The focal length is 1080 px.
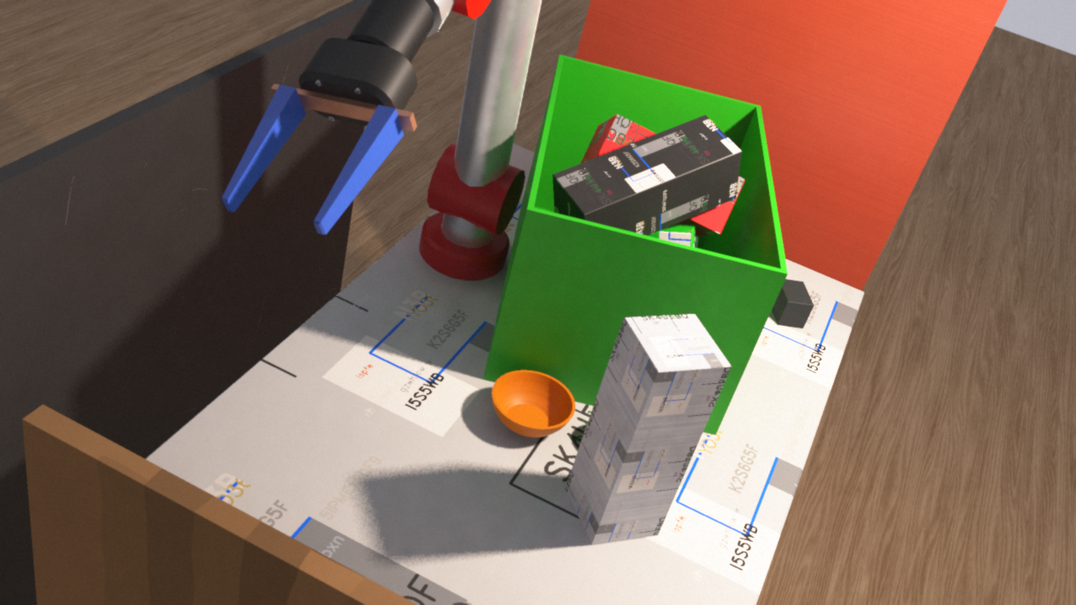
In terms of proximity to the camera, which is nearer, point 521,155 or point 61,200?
point 61,200

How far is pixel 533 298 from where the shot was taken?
1.09 meters

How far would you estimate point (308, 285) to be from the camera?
1764 mm

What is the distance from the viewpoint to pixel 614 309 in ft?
3.58

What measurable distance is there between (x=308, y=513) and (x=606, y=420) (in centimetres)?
27.9

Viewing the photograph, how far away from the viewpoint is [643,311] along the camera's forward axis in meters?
1.09

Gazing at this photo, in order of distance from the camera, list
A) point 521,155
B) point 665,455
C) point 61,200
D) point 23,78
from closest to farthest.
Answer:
point 665,455, point 61,200, point 521,155, point 23,78

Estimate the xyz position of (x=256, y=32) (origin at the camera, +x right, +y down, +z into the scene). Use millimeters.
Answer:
(-877, -843, 3371)

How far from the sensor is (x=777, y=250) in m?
1.08

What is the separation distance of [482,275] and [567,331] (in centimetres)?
21.6

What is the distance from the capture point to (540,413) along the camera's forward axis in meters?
1.13

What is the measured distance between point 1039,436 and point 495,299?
1846 mm

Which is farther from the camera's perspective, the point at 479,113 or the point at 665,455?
the point at 479,113

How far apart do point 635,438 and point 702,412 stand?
6.4 centimetres

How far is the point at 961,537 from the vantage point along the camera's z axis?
2249 mm

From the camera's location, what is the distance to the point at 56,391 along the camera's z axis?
4.093ft

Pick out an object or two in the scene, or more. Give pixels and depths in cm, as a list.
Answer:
- box (653,180): 109.4 cm

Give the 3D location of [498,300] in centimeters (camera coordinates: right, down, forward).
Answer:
(-4.7, -0.2, 128.1)
